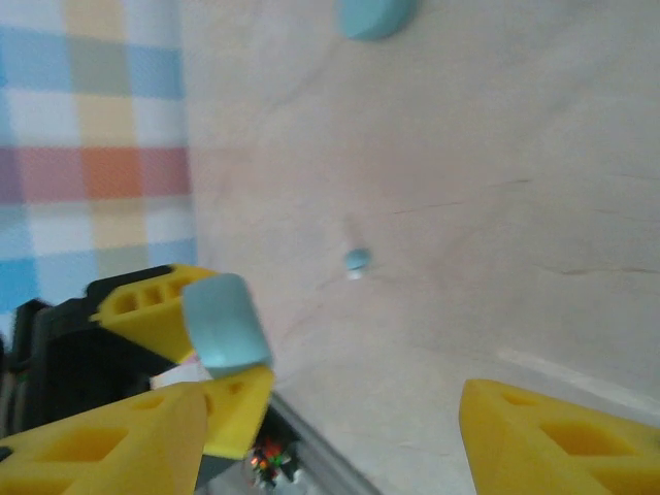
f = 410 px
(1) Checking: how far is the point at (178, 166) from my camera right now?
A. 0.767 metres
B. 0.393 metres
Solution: A
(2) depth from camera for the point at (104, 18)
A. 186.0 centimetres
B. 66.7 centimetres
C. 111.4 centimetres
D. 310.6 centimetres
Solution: B
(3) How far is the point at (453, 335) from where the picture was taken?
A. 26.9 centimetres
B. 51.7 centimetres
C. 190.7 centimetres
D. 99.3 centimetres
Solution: A
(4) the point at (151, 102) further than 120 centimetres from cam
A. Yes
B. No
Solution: B
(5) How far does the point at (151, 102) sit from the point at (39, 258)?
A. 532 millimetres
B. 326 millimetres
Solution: B
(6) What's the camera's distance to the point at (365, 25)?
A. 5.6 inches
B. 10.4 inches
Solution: B
